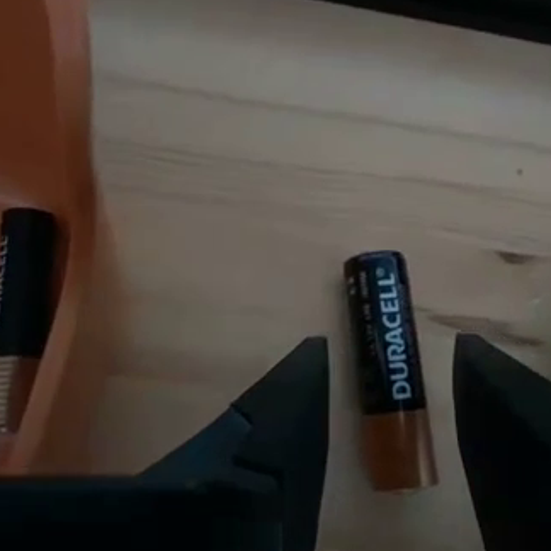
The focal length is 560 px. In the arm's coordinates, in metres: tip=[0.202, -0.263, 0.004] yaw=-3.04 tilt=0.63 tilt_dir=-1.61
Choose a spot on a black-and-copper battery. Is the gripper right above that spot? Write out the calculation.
Black-and-copper battery: at (11, 315)
Where the gripper would land: (371, 356)
Gap right in the picture ≈ -0.071 m
Gap up in the picture ≈ 0.006 m
Picture right, in the arm's axes = (cos(yaw), sin(yaw)) = (cos(-3.04), sin(-3.04)) = (-0.995, -0.101)
Picture up, in the arm's axes = (-sin(yaw), cos(yaw)) = (0.101, -0.995)
Move = gap right * picture right + gap up * picture up = -0.071 * (-0.995, -0.101) + 0.006 * (0.101, -0.995) = (0.071, 0.001) m
Target = tip + move = (0.202, -0.263) + (0.071, 0.001) = (0.273, -0.262) m
Distance to move = sqrt(0.071^2 + 0.001^2) = 0.071 m
Lined up (within 0.02 m)? 0.071 >= 0.02, so no
